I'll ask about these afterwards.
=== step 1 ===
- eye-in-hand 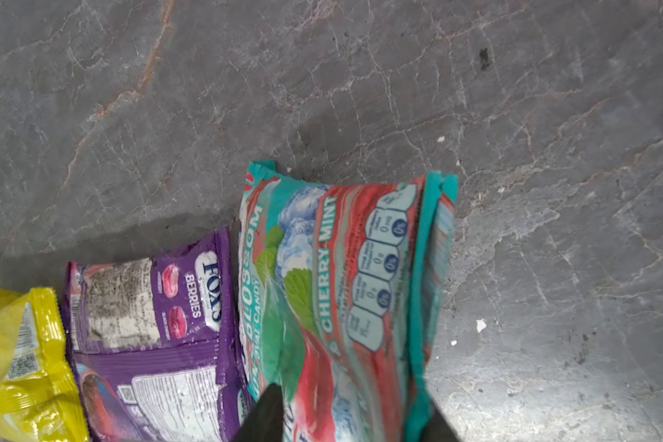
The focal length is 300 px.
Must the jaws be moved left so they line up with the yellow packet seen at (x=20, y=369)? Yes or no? Yes.
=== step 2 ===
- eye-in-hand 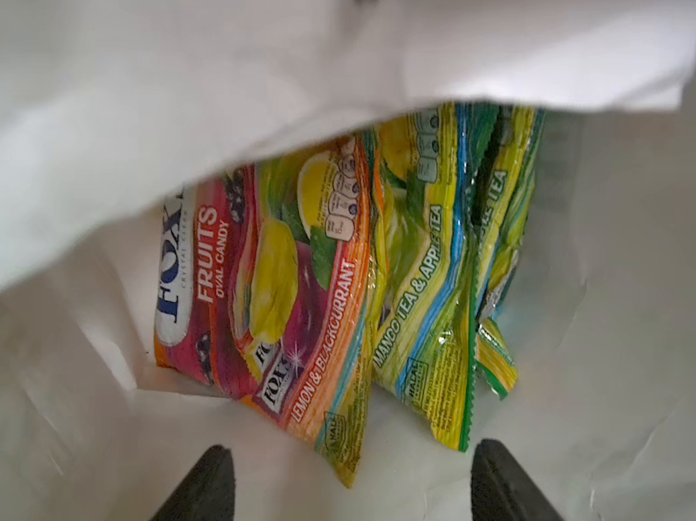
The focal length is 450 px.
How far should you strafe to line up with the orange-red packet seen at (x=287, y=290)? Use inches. Left 1.0 inches.
